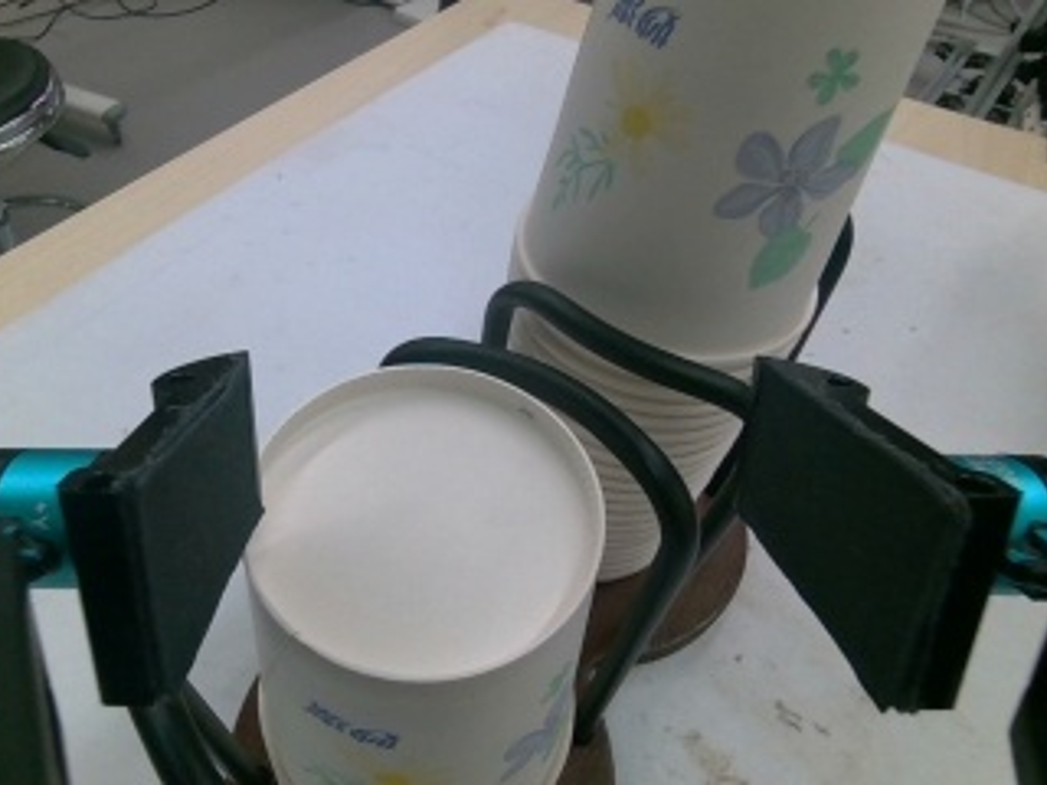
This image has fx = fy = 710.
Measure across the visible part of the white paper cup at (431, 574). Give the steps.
True span ≈ 4.7 cm
Edges: (250, 572), (593, 577)
Span in the image = √((593 − 250)² + (577 − 572)²) = 343 px
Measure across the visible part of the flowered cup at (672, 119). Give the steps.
True span ≈ 5.6 cm
Edges: (572, 77), (852, 196)
Span in the image = √((852 − 572)² + (196 − 77)²) = 304 px
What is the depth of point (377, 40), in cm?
193.9
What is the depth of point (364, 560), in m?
0.107
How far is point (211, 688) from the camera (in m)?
0.219
